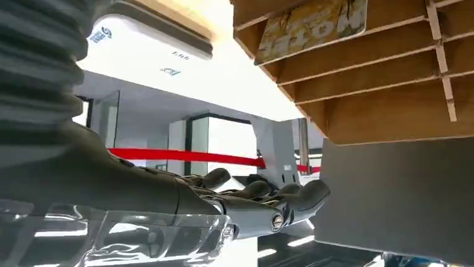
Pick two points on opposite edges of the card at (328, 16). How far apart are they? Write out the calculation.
Physical size ~ 5.4 cm
Edge pixels: (261, 39), (367, 4)
Size in pixels = sqrt((367 - 261)**2 + (39 - 4)**2) = 112 px
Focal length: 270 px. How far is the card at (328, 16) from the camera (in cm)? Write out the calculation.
Distance from the camera = focal length * physical size / size in pixels = 270 * 5.4 / 112 = 13.0 cm
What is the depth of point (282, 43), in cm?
12.8
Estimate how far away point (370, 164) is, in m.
0.316
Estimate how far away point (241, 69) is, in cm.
42.5
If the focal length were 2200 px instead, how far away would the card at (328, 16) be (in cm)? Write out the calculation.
Distance from the camera = focal length * physical size / size in pixels = 2200 * 5.4 / 112 = 106.1 cm
